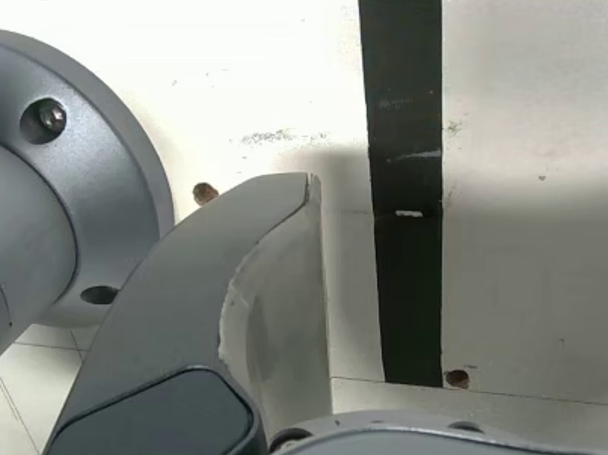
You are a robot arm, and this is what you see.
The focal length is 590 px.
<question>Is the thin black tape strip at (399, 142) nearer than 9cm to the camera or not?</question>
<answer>no</answer>
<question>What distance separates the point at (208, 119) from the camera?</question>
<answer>17.2cm</answer>
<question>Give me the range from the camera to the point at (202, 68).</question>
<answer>16.4cm</answer>
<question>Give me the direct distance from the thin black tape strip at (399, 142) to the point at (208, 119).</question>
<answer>5.5cm</answer>
